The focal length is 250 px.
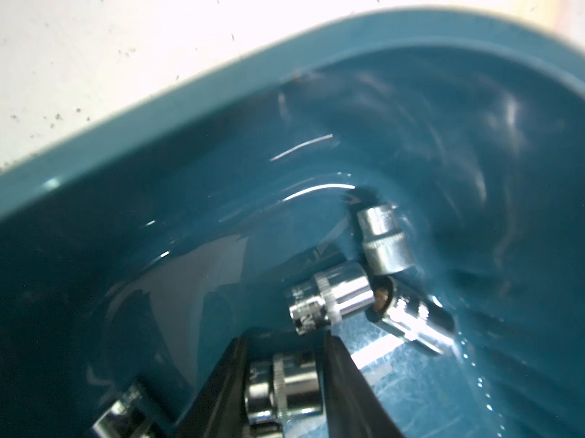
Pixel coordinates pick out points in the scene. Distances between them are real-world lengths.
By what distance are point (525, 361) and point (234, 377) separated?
0.10 meters

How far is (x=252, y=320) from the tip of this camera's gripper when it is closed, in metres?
0.02

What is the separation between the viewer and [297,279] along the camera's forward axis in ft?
0.33

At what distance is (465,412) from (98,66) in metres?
0.20

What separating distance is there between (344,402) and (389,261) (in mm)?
43

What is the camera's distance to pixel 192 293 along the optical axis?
0.314 feet

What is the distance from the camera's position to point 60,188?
0.03 meters

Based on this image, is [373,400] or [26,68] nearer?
[373,400]

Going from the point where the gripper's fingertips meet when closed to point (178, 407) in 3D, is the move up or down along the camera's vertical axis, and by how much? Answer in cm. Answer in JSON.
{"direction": "down", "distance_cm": 2.0}

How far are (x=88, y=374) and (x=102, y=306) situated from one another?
0.02 metres

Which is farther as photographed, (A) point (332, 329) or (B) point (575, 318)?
(A) point (332, 329)

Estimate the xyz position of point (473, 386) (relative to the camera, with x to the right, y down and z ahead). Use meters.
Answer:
(0.075, 0.065, 0.105)

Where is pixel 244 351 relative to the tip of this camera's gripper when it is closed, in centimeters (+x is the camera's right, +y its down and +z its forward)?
(-1.5, -0.4, -0.8)

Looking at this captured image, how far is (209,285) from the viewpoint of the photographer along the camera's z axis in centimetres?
9.6

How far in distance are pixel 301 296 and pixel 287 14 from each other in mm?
105

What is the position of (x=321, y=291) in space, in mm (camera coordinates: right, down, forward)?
(10, 23, 86)

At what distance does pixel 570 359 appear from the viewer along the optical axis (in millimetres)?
70

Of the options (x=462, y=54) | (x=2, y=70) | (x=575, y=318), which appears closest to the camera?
(x=462, y=54)

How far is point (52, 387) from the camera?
79 mm

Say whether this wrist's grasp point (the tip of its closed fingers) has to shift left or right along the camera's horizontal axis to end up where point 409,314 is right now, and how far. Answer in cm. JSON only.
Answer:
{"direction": "right", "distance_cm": 4.3}

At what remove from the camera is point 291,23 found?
0.325 feet

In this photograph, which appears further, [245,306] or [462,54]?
[245,306]

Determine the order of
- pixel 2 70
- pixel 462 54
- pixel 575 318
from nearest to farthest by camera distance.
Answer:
1. pixel 462 54
2. pixel 575 318
3. pixel 2 70

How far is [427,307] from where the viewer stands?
0.299ft

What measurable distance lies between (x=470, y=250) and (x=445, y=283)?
0.067 feet

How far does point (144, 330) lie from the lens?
94mm

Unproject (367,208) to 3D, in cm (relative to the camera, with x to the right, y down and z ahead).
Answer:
(3.0, -0.4, 9.9)
